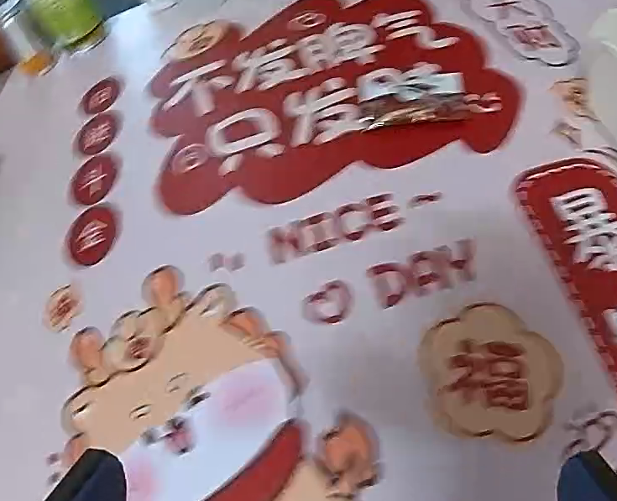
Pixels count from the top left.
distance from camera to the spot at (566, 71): 407mm
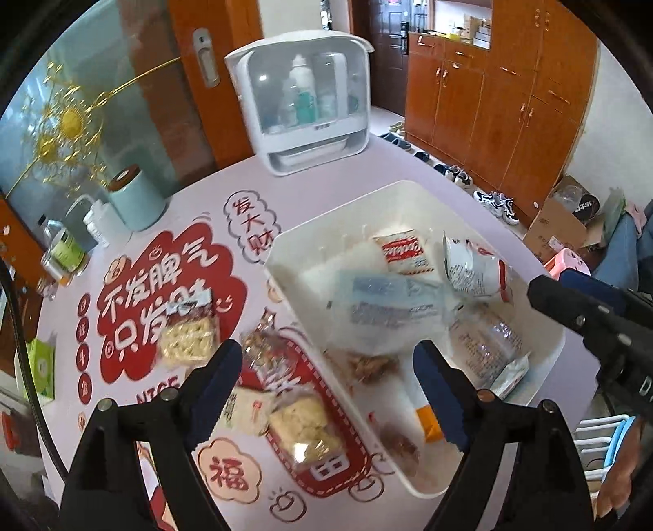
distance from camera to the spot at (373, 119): 2286mm
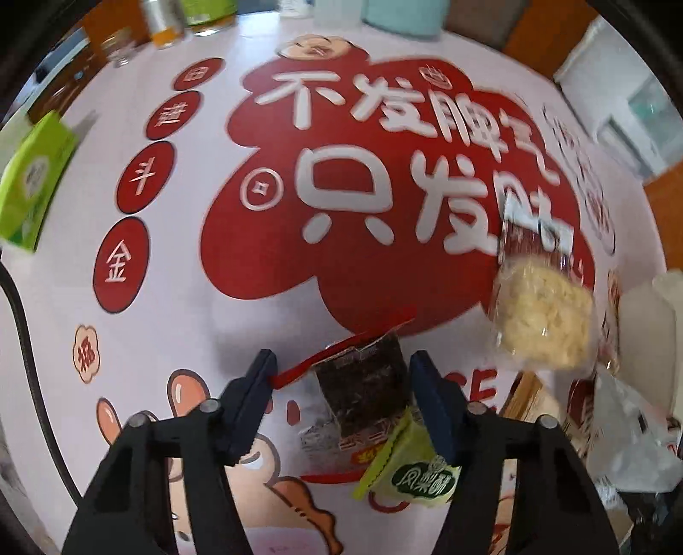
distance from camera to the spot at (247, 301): 126mm
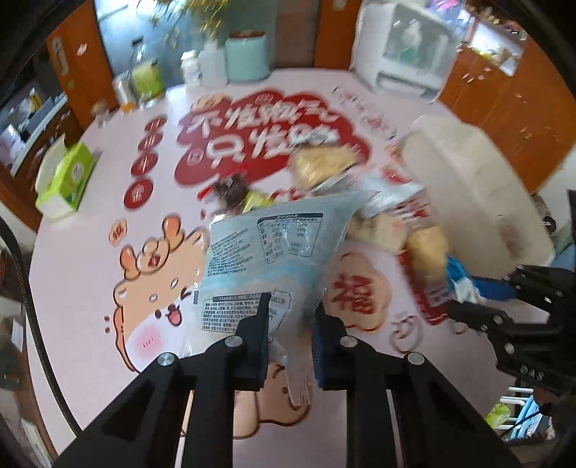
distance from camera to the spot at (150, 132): 339mm
